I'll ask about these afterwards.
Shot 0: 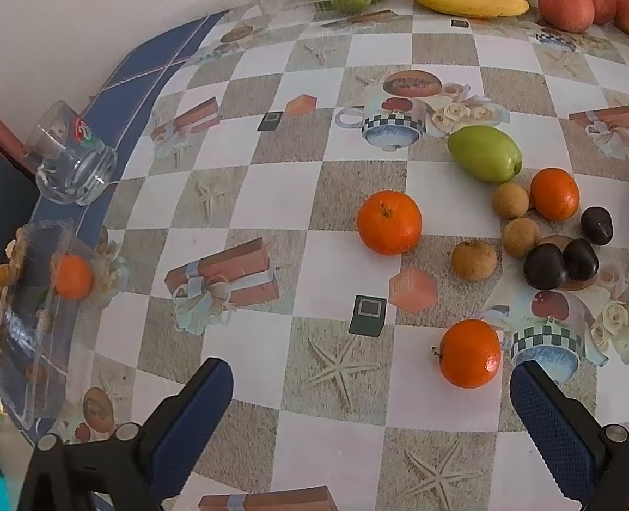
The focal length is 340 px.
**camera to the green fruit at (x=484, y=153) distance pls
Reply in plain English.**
18.7 centimetres, roughly.

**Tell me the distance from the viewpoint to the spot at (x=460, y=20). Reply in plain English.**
Around 29.2 centimetres.

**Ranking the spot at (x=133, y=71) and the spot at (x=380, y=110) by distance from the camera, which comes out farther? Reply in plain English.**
The spot at (x=133, y=71) is further.

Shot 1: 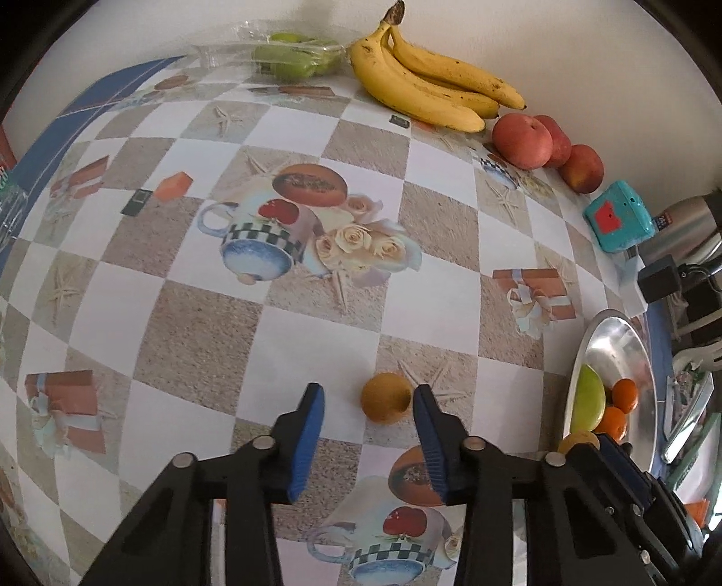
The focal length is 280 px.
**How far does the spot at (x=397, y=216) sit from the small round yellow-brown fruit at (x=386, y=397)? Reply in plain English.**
roughly 12.2 centimetres

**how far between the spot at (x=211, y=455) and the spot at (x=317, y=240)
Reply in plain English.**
Estimated: 13.5 centimetres.

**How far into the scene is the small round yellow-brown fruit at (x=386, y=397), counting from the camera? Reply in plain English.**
Estimated at 12.3 centimetres.

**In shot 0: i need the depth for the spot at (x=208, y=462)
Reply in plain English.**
Close to 19.1 centimetres.

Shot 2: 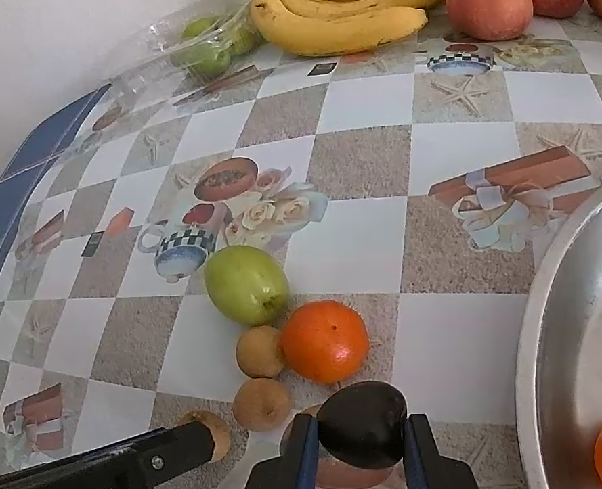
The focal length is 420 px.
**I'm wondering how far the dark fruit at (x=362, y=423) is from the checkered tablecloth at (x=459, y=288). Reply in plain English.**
About 10.0 centimetres, straight-line.

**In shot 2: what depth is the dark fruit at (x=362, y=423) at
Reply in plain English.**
10.8 centimetres.

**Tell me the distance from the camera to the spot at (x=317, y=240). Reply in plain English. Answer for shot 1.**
Roughly 16.1 centimetres.

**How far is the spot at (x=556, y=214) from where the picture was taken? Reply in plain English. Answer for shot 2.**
Around 18.5 centimetres.

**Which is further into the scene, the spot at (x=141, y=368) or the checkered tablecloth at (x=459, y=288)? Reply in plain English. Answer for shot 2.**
It would be the spot at (x=141, y=368).

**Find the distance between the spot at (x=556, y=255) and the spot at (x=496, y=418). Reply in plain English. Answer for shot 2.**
I get 7.2 centimetres.

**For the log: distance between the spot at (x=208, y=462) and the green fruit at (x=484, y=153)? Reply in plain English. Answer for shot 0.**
Approximately 27.7 centimetres.

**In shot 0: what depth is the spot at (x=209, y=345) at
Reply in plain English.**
22.5 centimetres or so.

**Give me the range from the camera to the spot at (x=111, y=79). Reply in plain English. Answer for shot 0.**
Maybe 50.2 centimetres.

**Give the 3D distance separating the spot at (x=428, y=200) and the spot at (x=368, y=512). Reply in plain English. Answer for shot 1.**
Around 21.1 centimetres, point to point.

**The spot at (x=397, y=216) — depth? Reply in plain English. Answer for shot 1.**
That's 18.2 centimetres.

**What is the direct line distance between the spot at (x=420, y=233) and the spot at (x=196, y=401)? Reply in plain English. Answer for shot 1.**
I'd say 17.2 centimetres.

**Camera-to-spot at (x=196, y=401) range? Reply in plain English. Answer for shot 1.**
Approximately 11.8 centimetres.

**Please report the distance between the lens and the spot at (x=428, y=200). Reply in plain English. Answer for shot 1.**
Somewhere near 19.4 centimetres.

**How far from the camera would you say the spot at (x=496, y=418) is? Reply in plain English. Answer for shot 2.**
Looks like 14.5 centimetres.

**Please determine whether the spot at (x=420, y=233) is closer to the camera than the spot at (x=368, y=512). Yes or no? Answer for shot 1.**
No

